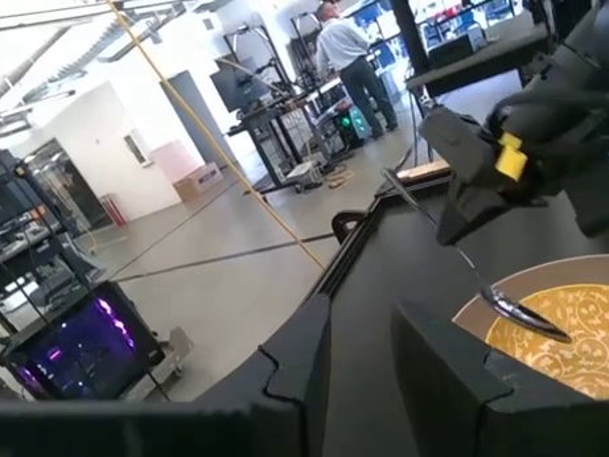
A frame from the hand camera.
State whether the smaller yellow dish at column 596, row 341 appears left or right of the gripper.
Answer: right
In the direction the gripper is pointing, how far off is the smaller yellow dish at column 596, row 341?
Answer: 0.175 metres
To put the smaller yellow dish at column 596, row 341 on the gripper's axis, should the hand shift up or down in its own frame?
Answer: down
